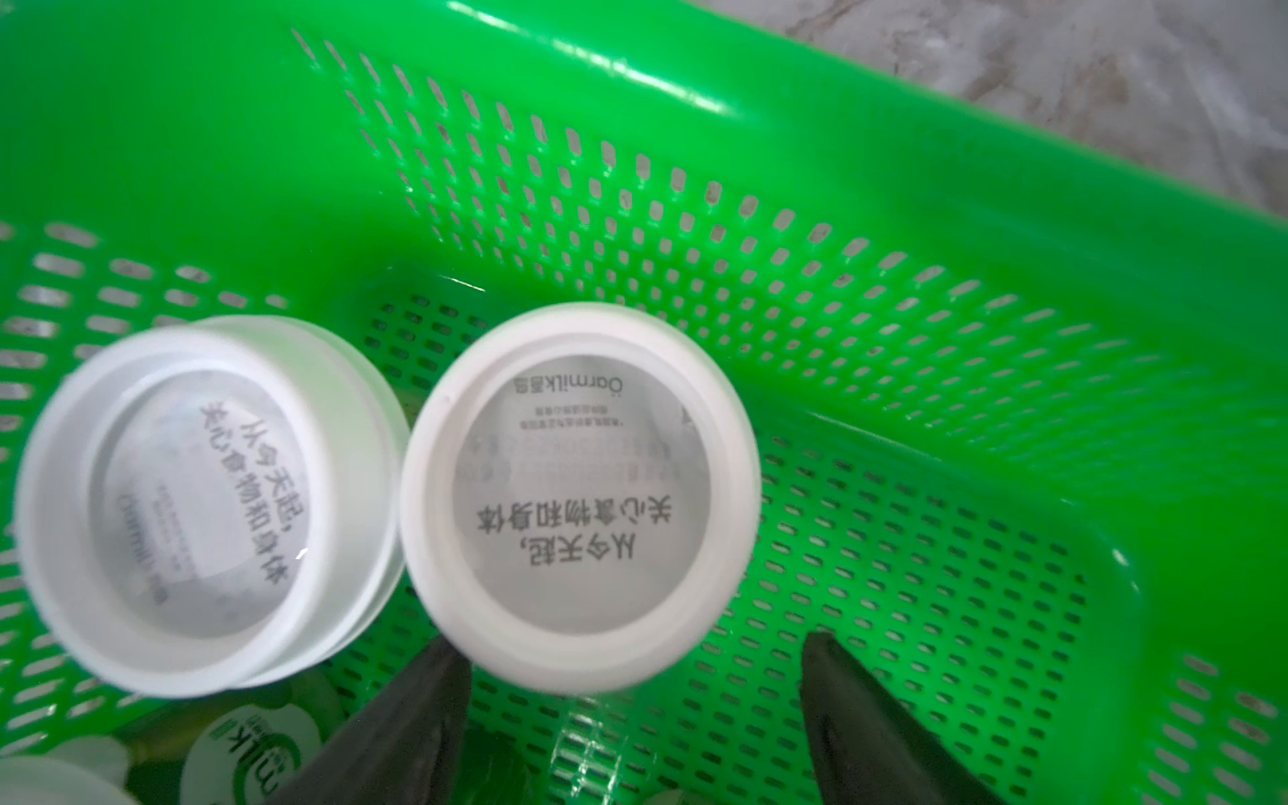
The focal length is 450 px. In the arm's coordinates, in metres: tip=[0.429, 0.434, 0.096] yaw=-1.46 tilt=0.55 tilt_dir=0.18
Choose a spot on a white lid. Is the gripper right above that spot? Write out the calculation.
White lid: pixel (579, 498)
Where the gripper would land: (637, 657)
Offset right in the picture ≈ -0.013 m
Offset up in the picture ≈ 0.032 m
Picture right, in the arm's axes = (cos(yaw), sin(yaw)) = (cos(-1.46), sin(-1.46)) = (0.111, -0.994)
Picture up, in the arm's axes = (-sin(yaw), cos(yaw)) = (0.994, 0.111)
Move = offset right × picture right + offset up × picture up = -0.013 × (0.111, -0.994) + 0.032 × (0.994, 0.111) = (0.030, 0.016) m
Target = tip + move = (0.429, 0.434) + (0.030, 0.016) = (0.459, 0.450) m
Length of the move = √(0.030² + 0.016²) = 0.034 m
Lined up (within 0.02 m)? 0.034 ≥ 0.02, so no
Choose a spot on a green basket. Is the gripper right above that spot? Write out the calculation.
Green basket: pixel (990, 323)
Where the gripper would land: (637, 657)
Offset right in the picture ≈ 0.072 m
Offset up in the picture ≈ 0.065 m
Picture right, in the arm's axes = (cos(yaw), sin(yaw)) = (cos(-1.46), sin(-1.46)) = (0.111, -0.994)
Picture up, in the arm's axes = (-sin(yaw), cos(yaw)) = (0.994, 0.111)
Move = offset right × picture right + offset up × picture up = 0.072 × (0.111, -0.994) + 0.065 × (0.994, 0.111) = (0.073, -0.064) m
Target = tip + move = (0.429, 0.434) + (0.073, -0.064) = (0.502, 0.370) m
Length of the move = √(0.073² + (-0.064)²) = 0.097 m
Lined up (within 0.02 m)? 0.097 ≥ 0.02, so no
